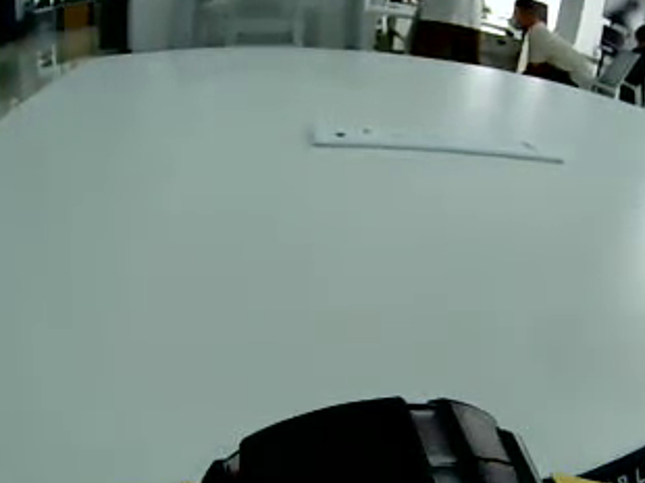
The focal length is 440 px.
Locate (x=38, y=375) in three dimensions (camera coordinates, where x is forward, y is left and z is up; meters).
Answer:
(0.172, 0.139, -0.059)

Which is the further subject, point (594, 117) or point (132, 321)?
point (594, 117)

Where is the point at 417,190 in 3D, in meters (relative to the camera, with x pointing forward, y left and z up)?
(0.346, -0.075, 0.041)

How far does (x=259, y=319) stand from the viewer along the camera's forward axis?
216 mm

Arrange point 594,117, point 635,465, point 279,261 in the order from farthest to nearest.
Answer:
point 594,117
point 279,261
point 635,465

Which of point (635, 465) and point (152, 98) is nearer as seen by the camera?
point (635, 465)

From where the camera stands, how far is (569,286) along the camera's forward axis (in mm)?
253

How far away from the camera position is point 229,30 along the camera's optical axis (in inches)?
37.94

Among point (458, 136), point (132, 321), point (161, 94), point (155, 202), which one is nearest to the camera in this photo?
point (132, 321)

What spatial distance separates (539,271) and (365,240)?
11.8cm

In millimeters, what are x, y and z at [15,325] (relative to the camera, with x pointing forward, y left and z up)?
(196, 171, -41)

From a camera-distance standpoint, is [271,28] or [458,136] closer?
[458,136]

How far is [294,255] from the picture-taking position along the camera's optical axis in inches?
10.31

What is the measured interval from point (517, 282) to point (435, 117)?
32.4 centimetres

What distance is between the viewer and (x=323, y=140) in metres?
0.42

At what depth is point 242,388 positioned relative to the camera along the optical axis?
0.18 metres

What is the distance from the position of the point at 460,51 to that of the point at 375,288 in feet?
8.21

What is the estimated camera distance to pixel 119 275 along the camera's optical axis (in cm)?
23.6

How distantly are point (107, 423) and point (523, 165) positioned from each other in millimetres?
429

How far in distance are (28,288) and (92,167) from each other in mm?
163

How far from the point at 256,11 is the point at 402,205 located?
855 millimetres

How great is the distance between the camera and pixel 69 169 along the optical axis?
0.35 meters

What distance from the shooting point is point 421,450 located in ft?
0.24
